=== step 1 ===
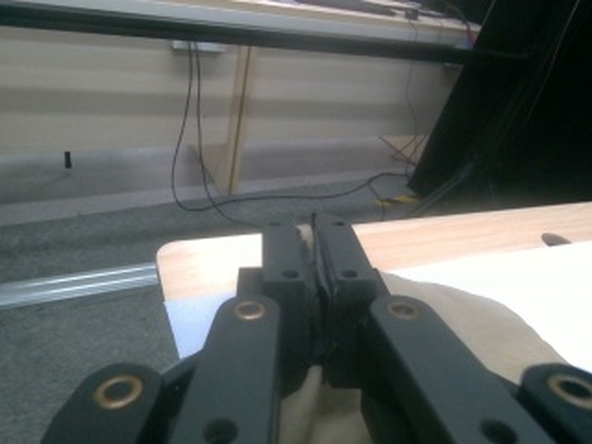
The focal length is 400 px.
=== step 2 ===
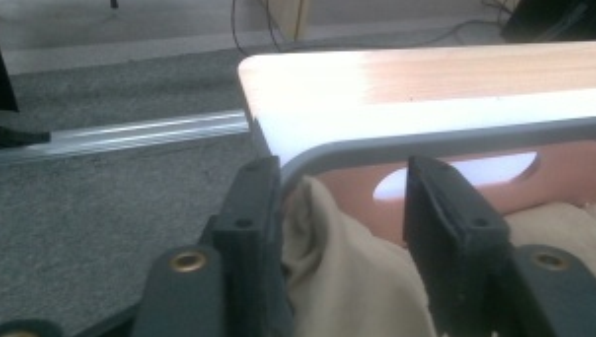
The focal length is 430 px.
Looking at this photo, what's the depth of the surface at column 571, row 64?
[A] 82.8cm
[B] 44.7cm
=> [B] 44.7cm
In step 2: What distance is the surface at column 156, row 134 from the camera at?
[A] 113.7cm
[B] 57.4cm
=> [A] 113.7cm
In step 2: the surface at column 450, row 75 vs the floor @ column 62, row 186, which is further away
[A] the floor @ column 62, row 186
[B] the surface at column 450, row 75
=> [A] the floor @ column 62, row 186
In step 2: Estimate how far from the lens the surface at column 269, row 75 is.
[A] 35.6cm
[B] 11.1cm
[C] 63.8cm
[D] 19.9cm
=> [A] 35.6cm
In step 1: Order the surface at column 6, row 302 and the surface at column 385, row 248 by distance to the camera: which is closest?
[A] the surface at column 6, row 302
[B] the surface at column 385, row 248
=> [B] the surface at column 385, row 248
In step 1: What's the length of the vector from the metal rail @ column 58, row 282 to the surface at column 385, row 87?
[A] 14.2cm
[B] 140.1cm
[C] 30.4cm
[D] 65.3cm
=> [B] 140.1cm
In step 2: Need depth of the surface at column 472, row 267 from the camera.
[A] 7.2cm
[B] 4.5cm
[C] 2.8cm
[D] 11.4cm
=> [A] 7.2cm
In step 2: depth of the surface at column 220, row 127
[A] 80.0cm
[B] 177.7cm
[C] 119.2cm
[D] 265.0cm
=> [C] 119.2cm
